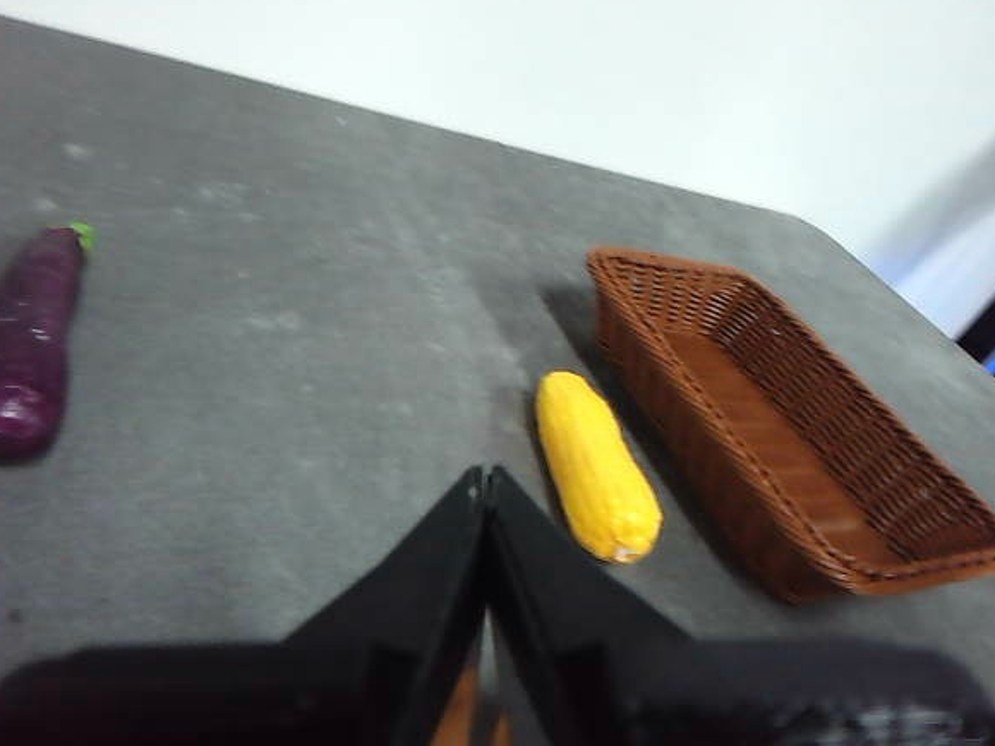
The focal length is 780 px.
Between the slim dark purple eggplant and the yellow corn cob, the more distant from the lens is the yellow corn cob.
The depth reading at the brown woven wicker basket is 21 in.
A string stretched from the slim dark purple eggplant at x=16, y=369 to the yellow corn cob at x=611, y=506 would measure 10 in.
